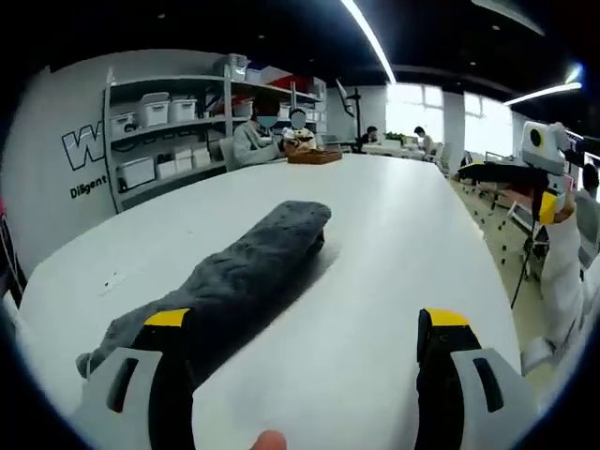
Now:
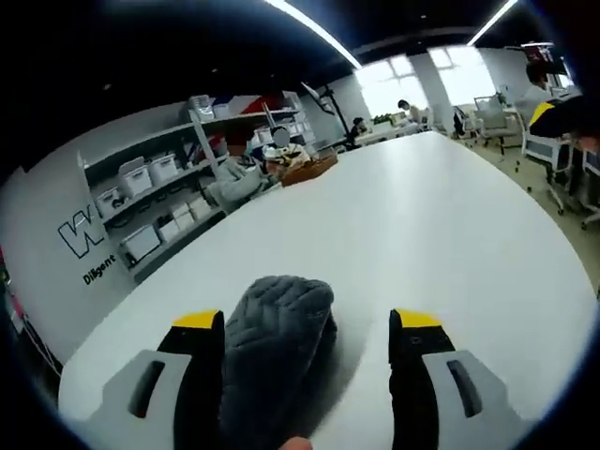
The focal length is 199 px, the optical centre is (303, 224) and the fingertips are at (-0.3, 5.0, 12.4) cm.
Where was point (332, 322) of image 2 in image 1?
[322, 236]
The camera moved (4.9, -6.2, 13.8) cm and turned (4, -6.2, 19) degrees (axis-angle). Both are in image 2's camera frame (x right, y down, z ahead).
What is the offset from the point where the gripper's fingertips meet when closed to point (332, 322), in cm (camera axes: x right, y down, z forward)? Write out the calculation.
Same point in image 1: (322, 236)
Lens distortion: too large to triangulate
Estimated depth ≈ 15.6 cm
Right of the camera ≈ 2.5 cm
Down from the camera ≈ 8.5 cm
Offset = (right, down, depth) - fingertips = (2.5, 8.5, 15.6) - (-0.3, 5.0, 12.4) = (2.8, 3.5, 3.2) cm
If I closed now, would that point be between the fingertips? no
